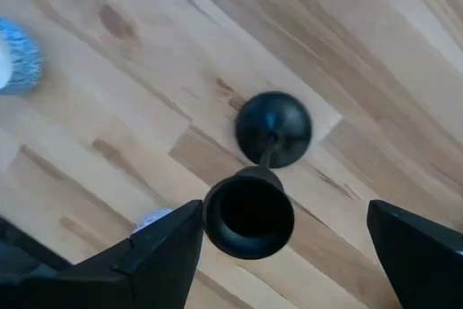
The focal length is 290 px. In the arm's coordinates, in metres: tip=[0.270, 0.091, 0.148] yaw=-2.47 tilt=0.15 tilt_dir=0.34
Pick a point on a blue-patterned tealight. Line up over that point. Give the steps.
Blue-patterned tealight: at (7, 59)
Going straight down, the gripper lands at: (292, 211)
Gap right in the image ≈ -0.235 m
Gap up in the image ≈ 0.060 m
Image right, in the arm's axes = (cos(yaw), sin(yaw)) = (cos(-2.47), sin(-2.47)) = (-0.783, -0.622)
Image up, in the arm's axes = (-sin(yaw), cos(yaw)) = (0.622, -0.783)
Move = gap right * image right + gap up * image up = -0.235 * (-0.783, -0.622) + 0.060 * (0.622, -0.783) = (0.221, 0.099) m
Target = tip + move = (0.270, 0.091) + (0.221, 0.099) = (0.491, 0.190) m
Distance to move = sqrt(0.221^2 + 0.099^2) = 0.242 m
Lined up before moving (within 0.02 m)? 0.242 >= 0.02, so no
